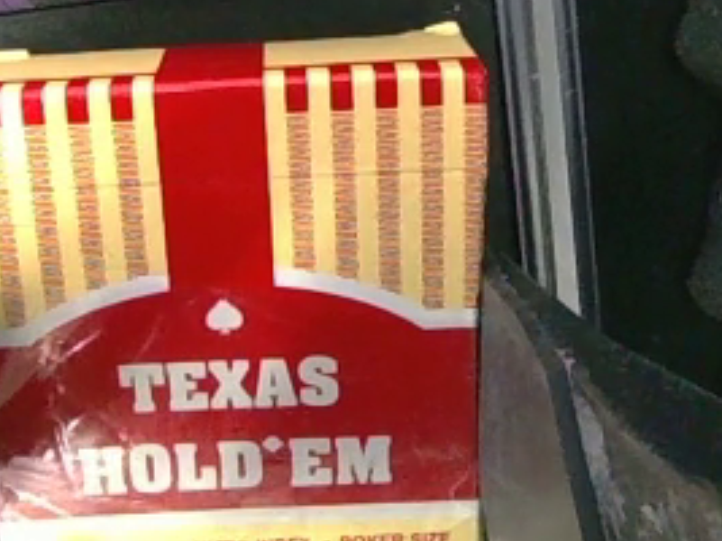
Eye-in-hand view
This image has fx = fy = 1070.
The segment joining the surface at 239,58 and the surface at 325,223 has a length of 2.3 cm.
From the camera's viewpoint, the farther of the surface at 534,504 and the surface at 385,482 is the surface at 385,482.
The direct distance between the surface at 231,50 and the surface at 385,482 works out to 6.1 cm.
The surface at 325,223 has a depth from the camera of 13.1 cm.
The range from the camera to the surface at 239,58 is 12.9 cm.
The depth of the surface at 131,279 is 13.3 cm.
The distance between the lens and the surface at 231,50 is 13.1 cm.
